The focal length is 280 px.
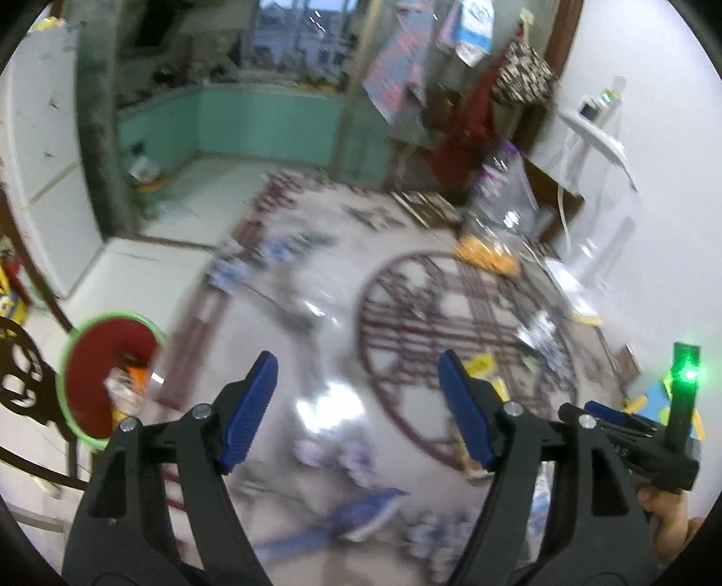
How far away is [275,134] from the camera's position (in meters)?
2.210

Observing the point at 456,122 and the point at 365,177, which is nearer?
the point at 456,122

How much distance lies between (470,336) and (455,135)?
2.751 feet

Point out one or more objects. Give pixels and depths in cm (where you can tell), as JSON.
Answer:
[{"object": "orange-yellow bag", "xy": [485, 252], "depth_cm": 53.8}, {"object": "white shelf", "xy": [595, 135]}, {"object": "teal-tiled counter", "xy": [266, 126], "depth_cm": 214.8}, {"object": "clear plastic bag", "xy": [510, 189]}, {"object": "flattened blue-and-white packet", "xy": [540, 505]}]

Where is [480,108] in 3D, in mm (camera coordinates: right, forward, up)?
(434, 785, 625)

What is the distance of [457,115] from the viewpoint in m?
0.866

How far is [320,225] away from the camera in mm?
519

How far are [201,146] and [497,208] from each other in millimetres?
2812

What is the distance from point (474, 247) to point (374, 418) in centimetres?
41.1

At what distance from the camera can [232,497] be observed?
0.184 metres

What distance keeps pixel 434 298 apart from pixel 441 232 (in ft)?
0.756

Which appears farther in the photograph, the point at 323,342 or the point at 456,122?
the point at 456,122

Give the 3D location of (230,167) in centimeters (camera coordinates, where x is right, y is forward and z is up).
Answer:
(-118.0, 218.3, 105.2)

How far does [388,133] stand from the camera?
3.367ft

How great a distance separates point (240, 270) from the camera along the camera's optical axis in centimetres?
39.3

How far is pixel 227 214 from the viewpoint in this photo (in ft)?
5.520

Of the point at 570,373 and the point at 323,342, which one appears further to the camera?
the point at 570,373

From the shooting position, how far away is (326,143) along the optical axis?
7.520 ft
